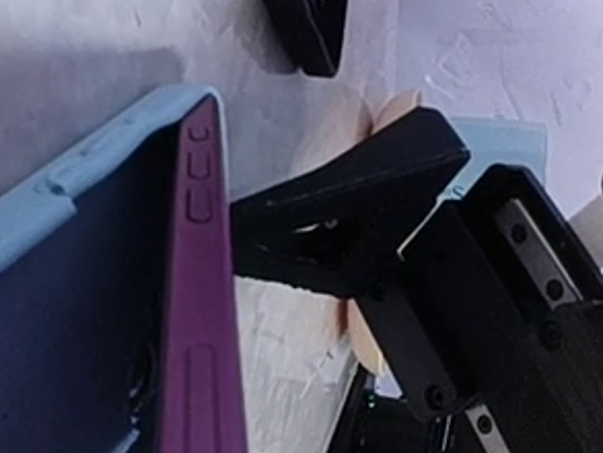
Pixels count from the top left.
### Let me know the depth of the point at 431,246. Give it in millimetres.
221 millimetres

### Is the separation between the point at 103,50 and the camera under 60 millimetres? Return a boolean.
False

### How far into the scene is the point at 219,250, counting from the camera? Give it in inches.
4.2 inches

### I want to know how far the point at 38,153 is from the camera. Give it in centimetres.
10.7 centimetres

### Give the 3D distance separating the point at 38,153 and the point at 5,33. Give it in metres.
0.021 metres

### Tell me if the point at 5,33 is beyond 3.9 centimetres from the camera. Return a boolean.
True

